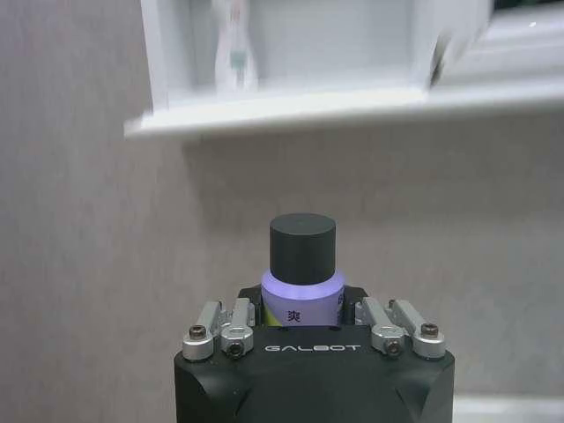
> Please identify which of the point at (424,39) and the point at (35,28) is nearest the camera.
point at (424,39)
> Which sits in front relative to the camera, the point at (329,81) or the point at (102,343)?
point at (329,81)
> What distance is the point at (59,338) from the camera at (cm)? Leave out the unit.
54.7
> Depth reading at the point at (422,208) (cm)? Leave out the unit.
45.3
> Where along the depth axis is the point at (547,339), counting from the camera (cm)? Leave out the unit.
46.0
> Give me the direct distance from the point at (547,339) to the point at (424,39). (Unit: cm) Leave out the unit.
42.2
